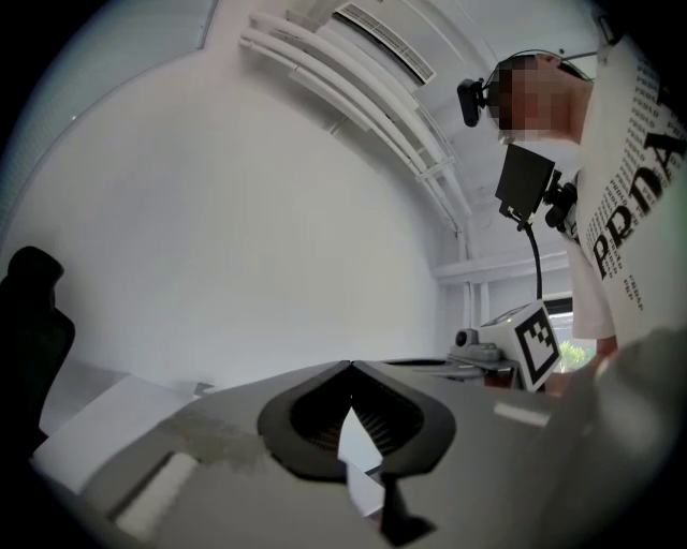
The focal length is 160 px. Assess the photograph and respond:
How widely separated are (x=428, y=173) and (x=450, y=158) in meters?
0.26

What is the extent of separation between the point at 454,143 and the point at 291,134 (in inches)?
71.37

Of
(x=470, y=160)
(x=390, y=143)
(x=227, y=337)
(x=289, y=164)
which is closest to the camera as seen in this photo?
(x=227, y=337)

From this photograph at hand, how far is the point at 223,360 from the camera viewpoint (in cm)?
56.8

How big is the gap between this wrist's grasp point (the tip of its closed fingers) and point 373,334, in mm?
1067

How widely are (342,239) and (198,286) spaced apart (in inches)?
33.30

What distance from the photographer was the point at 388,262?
4.276 ft

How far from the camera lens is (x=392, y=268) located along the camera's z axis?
4.344 ft

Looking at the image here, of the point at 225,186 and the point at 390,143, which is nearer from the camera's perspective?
the point at 225,186

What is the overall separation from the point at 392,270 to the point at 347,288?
493 mm

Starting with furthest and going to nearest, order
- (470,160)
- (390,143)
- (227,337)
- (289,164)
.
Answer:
(470,160)
(390,143)
(289,164)
(227,337)

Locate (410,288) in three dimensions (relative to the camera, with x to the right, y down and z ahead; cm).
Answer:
(59.1, 12.1, 145.1)

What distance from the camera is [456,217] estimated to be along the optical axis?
5.750ft

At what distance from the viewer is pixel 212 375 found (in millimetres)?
522

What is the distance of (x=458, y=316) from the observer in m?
1.70

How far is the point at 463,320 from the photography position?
5.345ft

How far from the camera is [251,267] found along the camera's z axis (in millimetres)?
709

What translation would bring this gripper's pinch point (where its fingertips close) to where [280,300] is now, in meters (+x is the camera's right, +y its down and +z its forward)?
(-0.340, 0.070, 0.660)

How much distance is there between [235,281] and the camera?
0.66m

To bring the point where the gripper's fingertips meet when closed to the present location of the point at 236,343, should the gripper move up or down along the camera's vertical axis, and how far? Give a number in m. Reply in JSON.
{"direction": "down", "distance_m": 0.253}

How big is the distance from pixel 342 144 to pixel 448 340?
93.57 inches

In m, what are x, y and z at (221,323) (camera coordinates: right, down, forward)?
(-0.552, 0.209, 0.594)

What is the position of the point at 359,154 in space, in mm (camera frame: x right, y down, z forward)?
(111, -1138, 1308)

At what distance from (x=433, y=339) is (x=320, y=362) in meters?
1.38

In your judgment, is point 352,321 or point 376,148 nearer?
point 352,321

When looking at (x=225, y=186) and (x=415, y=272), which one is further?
(x=415, y=272)

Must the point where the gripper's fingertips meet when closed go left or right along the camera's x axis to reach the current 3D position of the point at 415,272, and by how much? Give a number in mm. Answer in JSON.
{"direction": "right", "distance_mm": 679}
